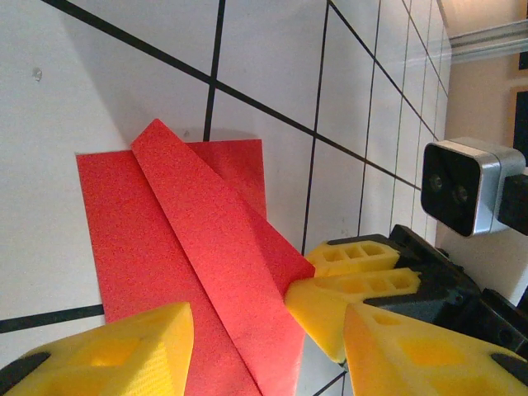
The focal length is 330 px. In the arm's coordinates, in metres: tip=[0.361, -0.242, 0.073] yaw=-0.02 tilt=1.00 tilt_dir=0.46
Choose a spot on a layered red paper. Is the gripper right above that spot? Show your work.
Layered red paper: at (233, 267)
Going straight down, the gripper lands at: (141, 279)
Gap right in the picture ≈ 0.038 m
Gap up in the picture ≈ 0.000 m
Picture right, in the arm's axes = (cos(yaw), sin(yaw)) = (cos(-0.02), sin(-0.02)) = (1.000, -0.020)
Picture up, in the arm's axes = (-sin(yaw), cos(yaw)) = (0.020, 1.000)
Move = gap right × picture right + gap up × picture up = 0.038 × (1.000, -0.020) + 0.000 × (0.020, 1.000) = (0.038, -0.001) m
New position = tip + move = (0.361, -0.242) + (0.038, -0.001) = (0.399, -0.243) m
Distance to move = √(0.038² + (-0.001)²) = 0.038 m
Lined up (within 0.02 m)? 0.038 ≥ 0.02, so no
